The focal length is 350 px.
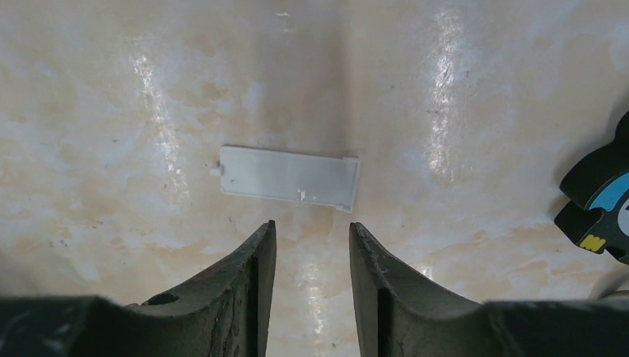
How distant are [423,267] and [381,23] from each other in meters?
0.119

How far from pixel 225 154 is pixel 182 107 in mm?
27

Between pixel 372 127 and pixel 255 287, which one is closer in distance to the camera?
pixel 255 287

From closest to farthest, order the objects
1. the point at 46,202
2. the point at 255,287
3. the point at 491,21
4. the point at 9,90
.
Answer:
1. the point at 255,287
2. the point at 491,21
3. the point at 9,90
4. the point at 46,202

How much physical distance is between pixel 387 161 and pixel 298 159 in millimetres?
39

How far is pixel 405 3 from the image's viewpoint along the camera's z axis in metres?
0.126

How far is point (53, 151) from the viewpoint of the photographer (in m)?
0.163

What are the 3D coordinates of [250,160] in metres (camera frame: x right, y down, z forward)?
(-0.029, -0.008, 0.159)

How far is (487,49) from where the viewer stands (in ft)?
0.429

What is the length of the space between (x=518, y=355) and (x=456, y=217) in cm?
14.3

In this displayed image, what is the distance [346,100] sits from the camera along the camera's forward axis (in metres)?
0.143

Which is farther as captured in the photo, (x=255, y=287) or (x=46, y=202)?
(x=46, y=202)

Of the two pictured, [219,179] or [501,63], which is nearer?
[501,63]

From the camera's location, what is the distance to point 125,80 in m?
0.146

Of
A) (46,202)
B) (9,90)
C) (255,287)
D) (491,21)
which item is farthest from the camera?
(46,202)

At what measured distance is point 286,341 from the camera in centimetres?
21.2

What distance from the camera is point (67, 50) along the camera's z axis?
5.59 inches

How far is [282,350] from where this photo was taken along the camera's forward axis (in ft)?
0.709

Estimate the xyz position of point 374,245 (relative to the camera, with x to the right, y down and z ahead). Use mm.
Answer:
(19, 22, 114)

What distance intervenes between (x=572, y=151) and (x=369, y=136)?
8.6 centimetres

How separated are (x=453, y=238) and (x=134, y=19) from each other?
16.7 cm

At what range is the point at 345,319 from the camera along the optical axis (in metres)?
0.200

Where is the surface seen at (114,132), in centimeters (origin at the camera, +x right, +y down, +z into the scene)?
(-8.8, -2.0, 15.7)
